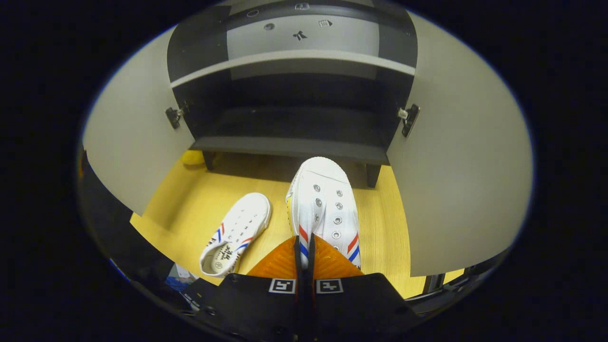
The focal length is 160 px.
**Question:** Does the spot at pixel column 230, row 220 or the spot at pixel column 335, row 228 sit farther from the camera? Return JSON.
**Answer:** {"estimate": "spot at pixel column 230, row 220"}

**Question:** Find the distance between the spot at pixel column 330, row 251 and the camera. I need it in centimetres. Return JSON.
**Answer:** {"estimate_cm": 10.9}

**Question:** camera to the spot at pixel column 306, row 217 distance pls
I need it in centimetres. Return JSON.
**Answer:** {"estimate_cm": 14.1}

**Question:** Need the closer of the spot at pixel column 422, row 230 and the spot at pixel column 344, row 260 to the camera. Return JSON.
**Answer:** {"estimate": "spot at pixel column 344, row 260"}

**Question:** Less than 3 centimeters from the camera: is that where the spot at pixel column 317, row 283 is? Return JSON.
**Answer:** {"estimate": false}

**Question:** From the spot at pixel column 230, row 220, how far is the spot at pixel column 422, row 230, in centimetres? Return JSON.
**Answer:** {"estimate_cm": 31.5}

